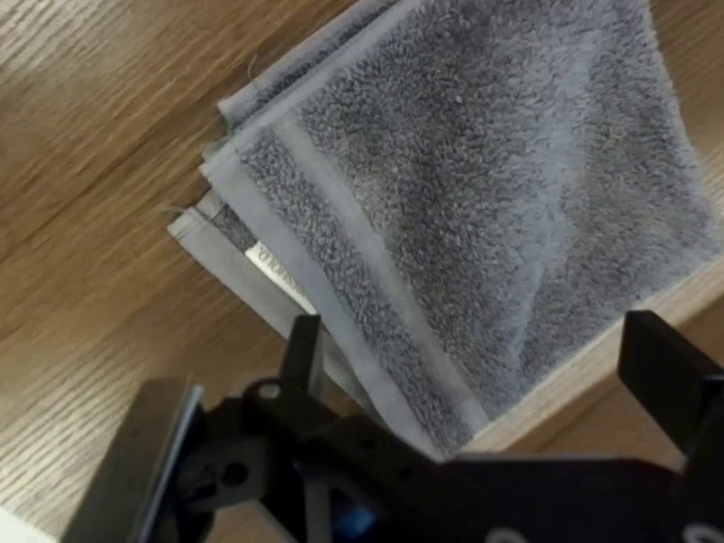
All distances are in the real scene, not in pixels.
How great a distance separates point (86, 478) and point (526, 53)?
0.849 ft

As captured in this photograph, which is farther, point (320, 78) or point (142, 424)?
point (320, 78)

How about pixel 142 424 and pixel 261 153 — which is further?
pixel 261 153

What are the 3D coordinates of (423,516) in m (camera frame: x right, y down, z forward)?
(0.008, 0.033, 0.074)

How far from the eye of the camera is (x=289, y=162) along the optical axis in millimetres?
209

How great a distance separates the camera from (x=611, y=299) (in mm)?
252

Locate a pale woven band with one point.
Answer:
[382, 255]

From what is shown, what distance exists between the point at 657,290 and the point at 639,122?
0.08m

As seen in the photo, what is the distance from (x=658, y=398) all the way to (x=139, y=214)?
0.19 metres

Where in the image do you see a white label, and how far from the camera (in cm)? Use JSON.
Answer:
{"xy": [276, 274], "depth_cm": 22.5}

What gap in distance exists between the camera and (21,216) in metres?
0.21

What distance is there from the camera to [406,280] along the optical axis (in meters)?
0.23

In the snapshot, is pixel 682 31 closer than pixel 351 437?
No

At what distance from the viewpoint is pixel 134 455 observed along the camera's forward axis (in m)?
0.09

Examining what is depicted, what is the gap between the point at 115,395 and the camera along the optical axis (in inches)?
9.29

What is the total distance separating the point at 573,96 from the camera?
0.711 feet

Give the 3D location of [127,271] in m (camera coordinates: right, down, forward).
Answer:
(-0.092, 0.000, 0.221)

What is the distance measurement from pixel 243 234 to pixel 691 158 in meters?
0.19

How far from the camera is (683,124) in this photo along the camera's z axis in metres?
0.23
